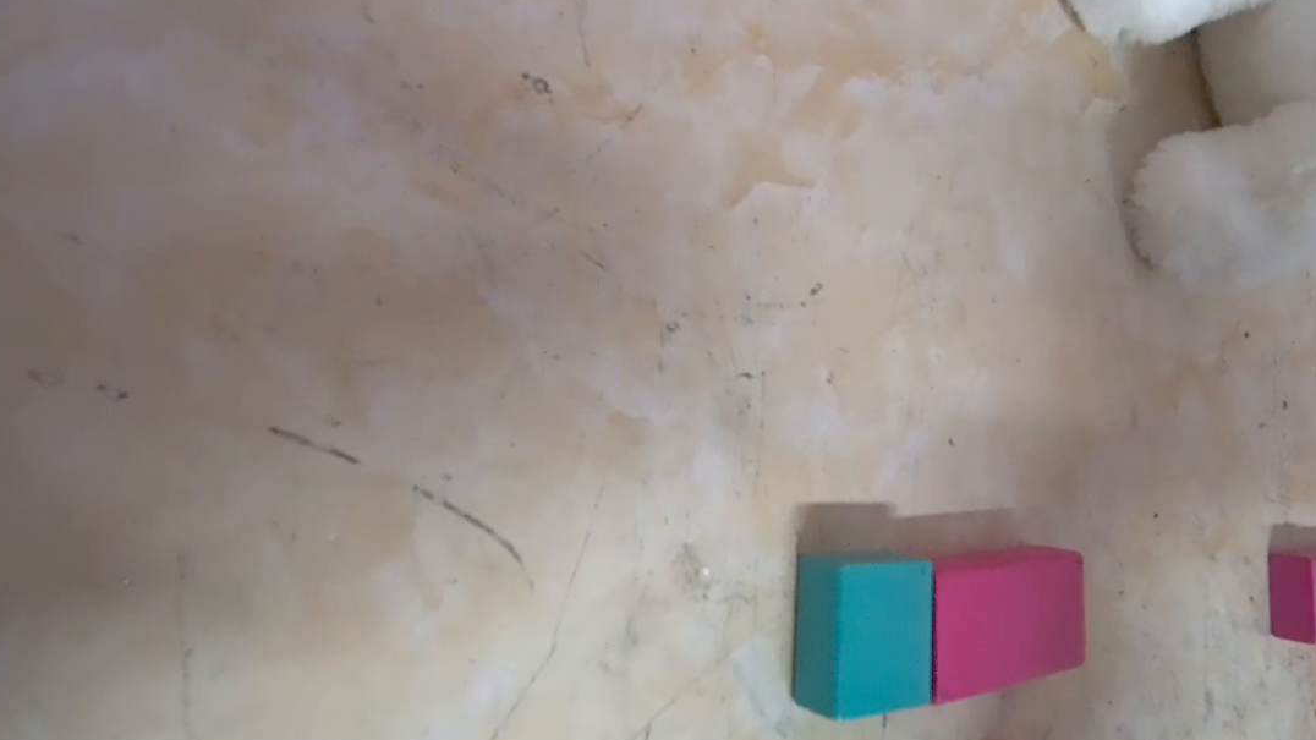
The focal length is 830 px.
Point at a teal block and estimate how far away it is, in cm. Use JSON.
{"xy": [864, 595], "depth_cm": 17.6}
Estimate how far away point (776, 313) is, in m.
0.186
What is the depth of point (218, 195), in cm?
12.5
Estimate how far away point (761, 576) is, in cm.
17.9
